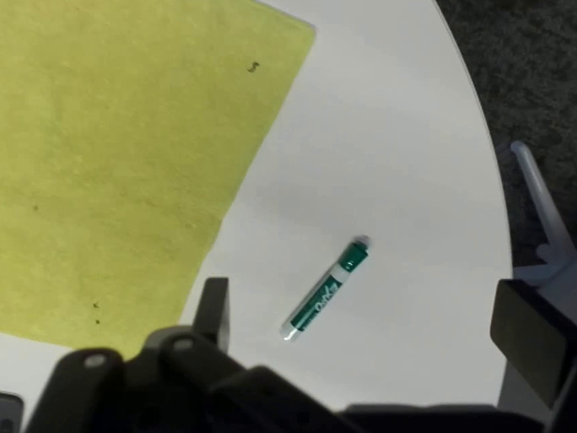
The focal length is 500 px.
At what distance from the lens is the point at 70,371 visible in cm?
10.1

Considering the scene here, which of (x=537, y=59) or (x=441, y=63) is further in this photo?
(x=537, y=59)

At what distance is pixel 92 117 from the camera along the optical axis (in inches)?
15.79

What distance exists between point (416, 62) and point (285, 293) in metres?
0.235

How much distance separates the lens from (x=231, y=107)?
40.8 cm

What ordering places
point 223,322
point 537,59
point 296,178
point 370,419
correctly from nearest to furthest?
point 370,419, point 223,322, point 296,178, point 537,59

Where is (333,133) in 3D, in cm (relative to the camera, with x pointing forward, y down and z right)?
(42.2, -7.0, 3.8)

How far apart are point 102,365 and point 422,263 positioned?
1.336 ft

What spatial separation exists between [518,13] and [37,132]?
1.137 metres

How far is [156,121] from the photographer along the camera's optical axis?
0.407m

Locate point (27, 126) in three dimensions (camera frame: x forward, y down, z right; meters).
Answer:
(0.399, -0.073, -0.213)

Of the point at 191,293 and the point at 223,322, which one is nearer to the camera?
the point at 223,322

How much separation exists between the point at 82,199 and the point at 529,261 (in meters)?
1.332

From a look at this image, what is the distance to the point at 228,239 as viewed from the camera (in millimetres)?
452

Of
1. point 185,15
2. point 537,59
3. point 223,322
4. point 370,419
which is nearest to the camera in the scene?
point 370,419

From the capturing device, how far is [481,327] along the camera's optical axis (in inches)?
19.92

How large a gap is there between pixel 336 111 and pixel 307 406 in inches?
13.83

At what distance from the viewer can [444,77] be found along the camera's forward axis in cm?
40.8

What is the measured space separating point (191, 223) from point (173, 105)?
0.104 meters

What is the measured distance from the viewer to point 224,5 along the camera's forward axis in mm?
379

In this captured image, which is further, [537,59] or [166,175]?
[537,59]

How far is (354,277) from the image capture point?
0.476 meters

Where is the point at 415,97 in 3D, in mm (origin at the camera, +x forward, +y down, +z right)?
(414, -98, 104)
